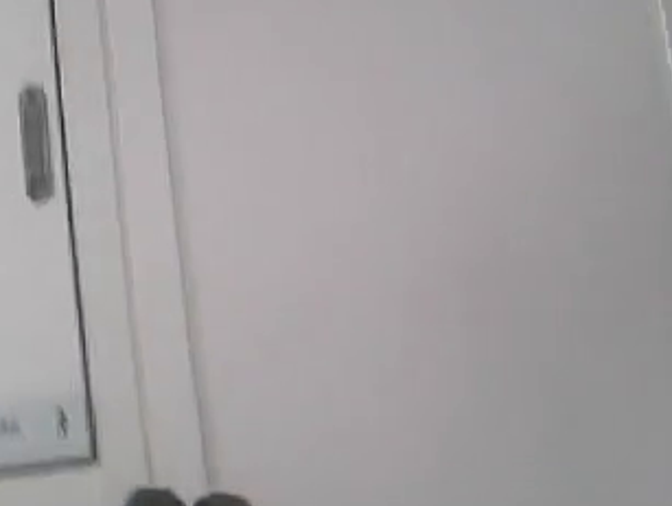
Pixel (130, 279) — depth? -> Around 0.790 m.
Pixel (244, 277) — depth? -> Around 0.818 m.
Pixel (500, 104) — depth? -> Around 0.887 m.
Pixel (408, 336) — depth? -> Around 0.839 m.
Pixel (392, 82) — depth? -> Around 0.872 m.
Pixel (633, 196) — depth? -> Around 0.897 m.
